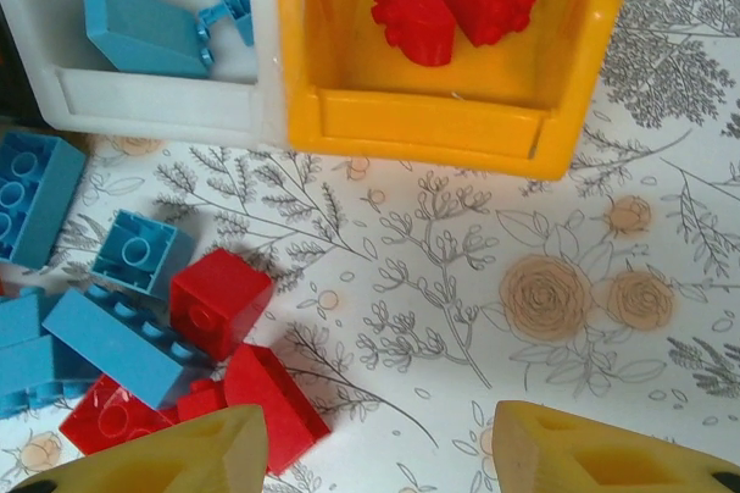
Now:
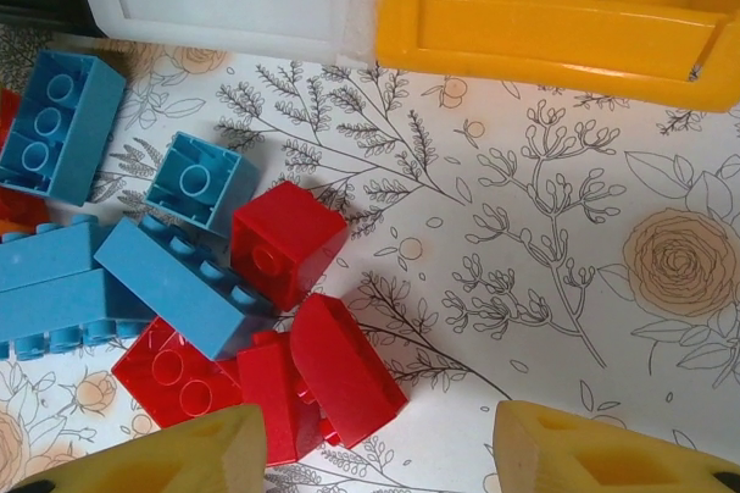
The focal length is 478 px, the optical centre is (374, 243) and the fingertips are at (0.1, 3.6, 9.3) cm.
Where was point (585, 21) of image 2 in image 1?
[449, 116]
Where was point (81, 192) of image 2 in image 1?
[40, 259]
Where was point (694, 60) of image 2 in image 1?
[530, 144]
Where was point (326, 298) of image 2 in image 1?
[256, 347]
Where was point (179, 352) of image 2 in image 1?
[124, 405]
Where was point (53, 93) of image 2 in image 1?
[17, 168]
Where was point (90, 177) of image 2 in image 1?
[49, 246]
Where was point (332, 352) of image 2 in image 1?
[260, 393]
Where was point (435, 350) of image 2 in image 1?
[352, 386]
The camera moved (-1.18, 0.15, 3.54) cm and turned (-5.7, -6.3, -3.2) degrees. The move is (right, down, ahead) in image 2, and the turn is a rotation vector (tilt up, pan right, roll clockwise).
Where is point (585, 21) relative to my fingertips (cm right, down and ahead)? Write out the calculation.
Same point in image 1: (449, 116)
Lens distortion: small
Corrected for the turn = (449, 116) rotated by (5.7, 6.3, 3.2) degrees = (516, 66)
Disparity in x = 516 - 585 = -69 px
Pixels from centre = 516 - 374 = 142 px
Depth = (focal length * move right - pixels from centre * move ahead) / disparity = (478 * (-1.18) - 142 * 3.54) / (-69) = (-564.04 - 502.68) / (-69) = -1066.72 / (-69) = 15.5 cm
Right of the camera ≈ 7.0 cm
Down from the camera ≈ -7.3 cm
From the fingertips = (right, down, depth) - fingertips = (7.0, -7.3, 15.5) - (0.1, 3.6, 9.3) = (6.9, -10.9, 6.2) cm
Between the fingers? no
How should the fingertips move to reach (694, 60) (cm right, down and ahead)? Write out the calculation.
Same point in image 1: (530, 144)
Lens distortion: small
Corrected for the turn = (530, 144) rotated by (5.7, 6.3, 3.2) degrees = (603, 99)
Disparity in x = 603 - 694 = -91 px
Pixels from centre = 603 - 374 = 229 px
Depth = (focal length * move right - pixels from centre * move ahead) / disparity = (478 * (-1.18) - 229 * 3.54) / (-91) = (-564.04 - 810.66) / (-91) = -1374.7 / (-91) = 15.1 cm
Right of the camera = (x - centre x) * depth / focal length = (694 - 374) * 15.1 / 478 = 10.1 cm
Down from the camera = (y - centre y) * depth / focal length = (60 - 243) * 15.1 / 478 = -5.8 cm
From the fingertips = (right, down, depth) - fingertips = (10.1, -5.8, 15.1) - (0.1, 3.6, 9.3) = (10.0, -9.4, 5.8) cm
Between the fingers? no
